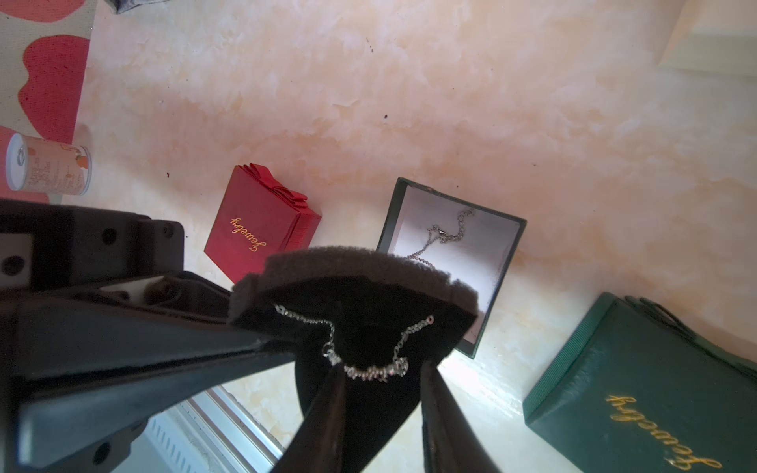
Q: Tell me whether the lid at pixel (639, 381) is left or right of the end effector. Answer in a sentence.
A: Compared with the jaws, the lid at pixel (639, 381) is off to the right.
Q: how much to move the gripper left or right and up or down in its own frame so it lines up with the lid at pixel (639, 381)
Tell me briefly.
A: The gripper should go 129 mm right and 35 mm down.
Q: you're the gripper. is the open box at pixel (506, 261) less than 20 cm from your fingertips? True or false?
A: True.
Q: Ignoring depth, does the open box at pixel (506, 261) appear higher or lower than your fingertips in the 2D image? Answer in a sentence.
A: The open box at pixel (506, 261) is higher in the 2D image.
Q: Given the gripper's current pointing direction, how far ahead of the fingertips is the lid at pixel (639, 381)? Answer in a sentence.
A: The axial distance from the jaws to the lid at pixel (639, 381) is 25 mm.
